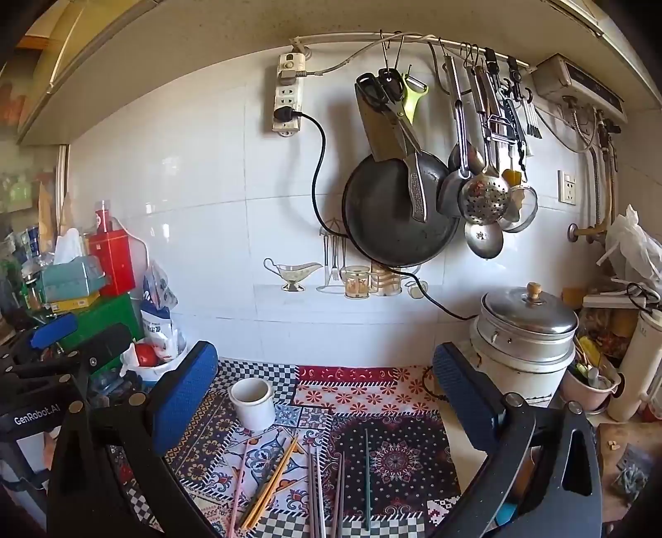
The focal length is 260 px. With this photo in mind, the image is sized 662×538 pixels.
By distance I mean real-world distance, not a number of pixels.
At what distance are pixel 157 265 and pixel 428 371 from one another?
783 millimetres

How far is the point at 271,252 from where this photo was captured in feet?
1.871

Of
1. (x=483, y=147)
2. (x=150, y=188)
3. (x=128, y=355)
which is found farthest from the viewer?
(x=150, y=188)

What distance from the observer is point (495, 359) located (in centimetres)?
35.6

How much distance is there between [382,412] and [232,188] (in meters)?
0.620

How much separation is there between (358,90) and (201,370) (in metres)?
0.509

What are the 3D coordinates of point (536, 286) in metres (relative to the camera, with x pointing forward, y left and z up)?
(0.366, -0.413, -0.025)

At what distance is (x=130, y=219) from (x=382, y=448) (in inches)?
34.86

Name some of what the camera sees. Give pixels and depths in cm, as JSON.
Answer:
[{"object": "lidded metal pot", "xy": [526, 339], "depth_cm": 31.6}, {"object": "black pan", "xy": [393, 215], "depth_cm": 44.4}]

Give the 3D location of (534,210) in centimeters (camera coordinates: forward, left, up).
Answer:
(38.1, -43.6, 12.9)

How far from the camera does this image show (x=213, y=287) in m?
0.614

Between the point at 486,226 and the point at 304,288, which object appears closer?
the point at 486,226

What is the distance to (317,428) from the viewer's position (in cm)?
47.9

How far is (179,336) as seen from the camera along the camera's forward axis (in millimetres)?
631

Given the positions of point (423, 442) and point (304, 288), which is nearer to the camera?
point (423, 442)

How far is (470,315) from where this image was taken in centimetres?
55.2

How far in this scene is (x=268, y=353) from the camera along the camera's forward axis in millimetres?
648

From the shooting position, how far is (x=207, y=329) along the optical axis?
654mm
